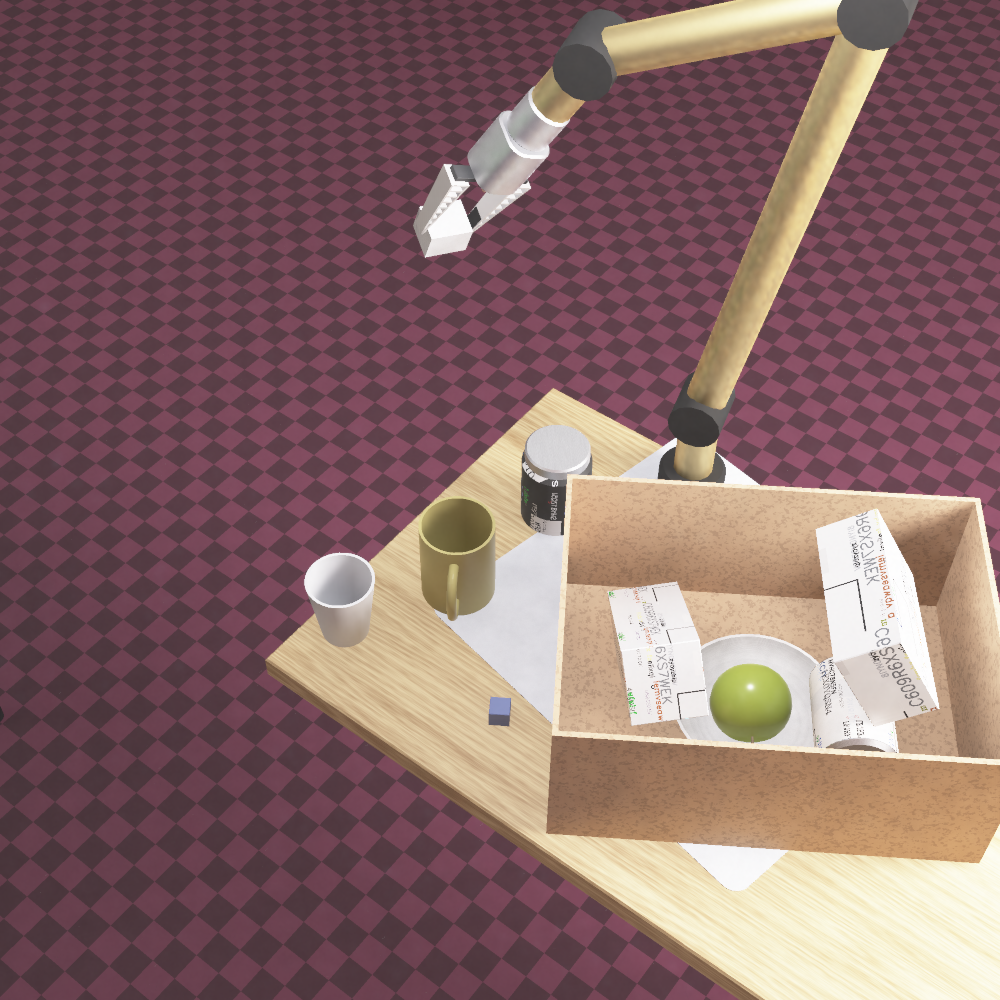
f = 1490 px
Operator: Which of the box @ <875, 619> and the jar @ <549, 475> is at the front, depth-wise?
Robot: the box
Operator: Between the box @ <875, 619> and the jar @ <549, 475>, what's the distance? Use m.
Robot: 0.4 metres
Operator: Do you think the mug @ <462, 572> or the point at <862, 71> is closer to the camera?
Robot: the point at <862, 71>
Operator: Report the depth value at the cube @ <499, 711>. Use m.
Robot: 1.5 metres
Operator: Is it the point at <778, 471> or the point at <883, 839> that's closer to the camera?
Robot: the point at <883, 839>
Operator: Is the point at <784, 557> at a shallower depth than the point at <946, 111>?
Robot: yes
